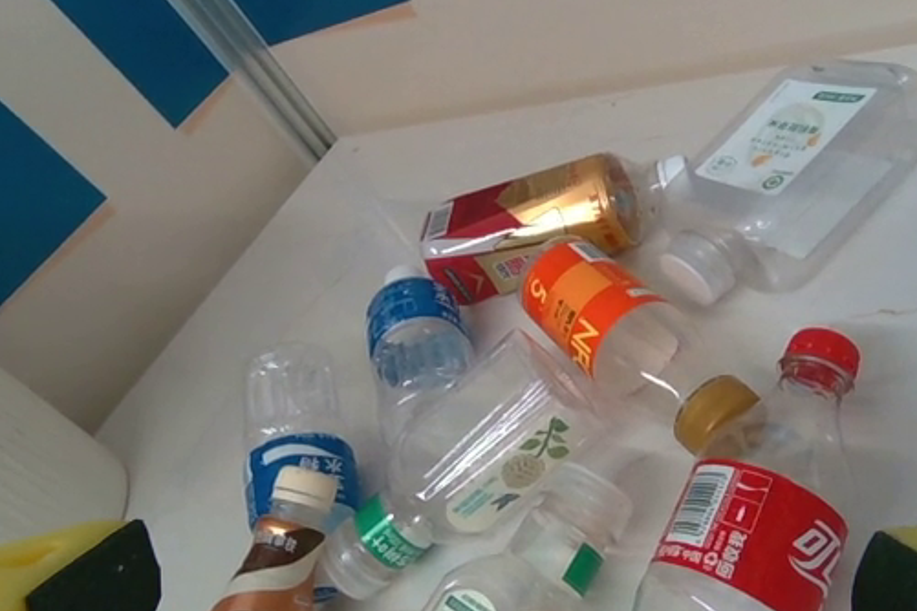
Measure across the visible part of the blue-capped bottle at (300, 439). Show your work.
Real span ≈ 5.8 cm
Opposite edges: (246, 439), (343, 439)
Apparent span = 343 - 246 = 97 px
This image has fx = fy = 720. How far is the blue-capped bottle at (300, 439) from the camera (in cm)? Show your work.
Depth = focal length × real span / apparent span = 720 × 5.8 / 97 = 43.1 cm
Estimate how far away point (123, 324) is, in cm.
76.1
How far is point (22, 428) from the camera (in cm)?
51.4
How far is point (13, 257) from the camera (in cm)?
68.4
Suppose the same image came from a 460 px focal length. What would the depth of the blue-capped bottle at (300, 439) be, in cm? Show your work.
Depth = focal length × real span / apparent span = 460 × 5.8 / 97 = 27.5 cm
